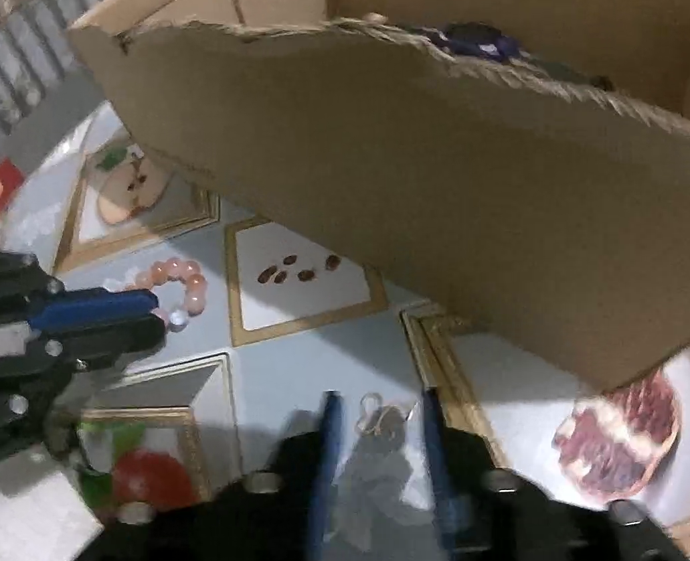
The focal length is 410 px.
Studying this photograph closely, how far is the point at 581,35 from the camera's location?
201 mm

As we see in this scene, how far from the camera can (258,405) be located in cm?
15.1

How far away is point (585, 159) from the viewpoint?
0.06m

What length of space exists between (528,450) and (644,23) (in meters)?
0.25

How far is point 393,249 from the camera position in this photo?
0.471 feet

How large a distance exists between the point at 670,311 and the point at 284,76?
4.47 inches

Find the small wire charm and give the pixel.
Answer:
(383, 420)

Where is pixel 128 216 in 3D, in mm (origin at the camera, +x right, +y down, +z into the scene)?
(-133, -40, 225)

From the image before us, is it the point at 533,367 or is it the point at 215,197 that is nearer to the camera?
the point at 533,367

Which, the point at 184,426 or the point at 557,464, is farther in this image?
the point at 184,426

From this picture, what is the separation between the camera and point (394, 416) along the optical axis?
14.0 centimetres

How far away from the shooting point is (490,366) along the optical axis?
14.2cm

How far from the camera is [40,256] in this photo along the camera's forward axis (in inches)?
9.08

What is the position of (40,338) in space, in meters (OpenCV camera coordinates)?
(-0.119, 0.020, 0.126)

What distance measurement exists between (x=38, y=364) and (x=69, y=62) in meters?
2.55

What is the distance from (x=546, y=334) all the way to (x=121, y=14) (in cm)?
27.3

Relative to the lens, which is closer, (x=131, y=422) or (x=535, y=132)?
(x=535, y=132)

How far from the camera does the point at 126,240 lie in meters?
0.21
